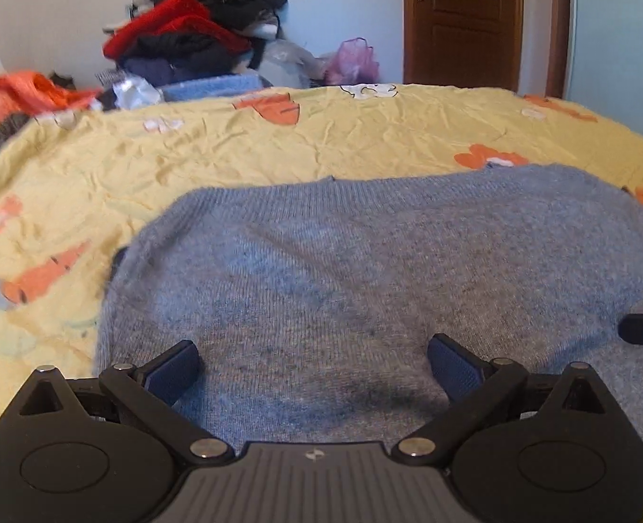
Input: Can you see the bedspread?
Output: Yes
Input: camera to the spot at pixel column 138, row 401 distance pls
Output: ~7cm
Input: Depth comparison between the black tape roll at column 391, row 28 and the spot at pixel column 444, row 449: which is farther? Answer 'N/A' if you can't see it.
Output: N/A
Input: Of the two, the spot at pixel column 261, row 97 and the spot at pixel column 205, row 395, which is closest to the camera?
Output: The spot at pixel column 205, row 395
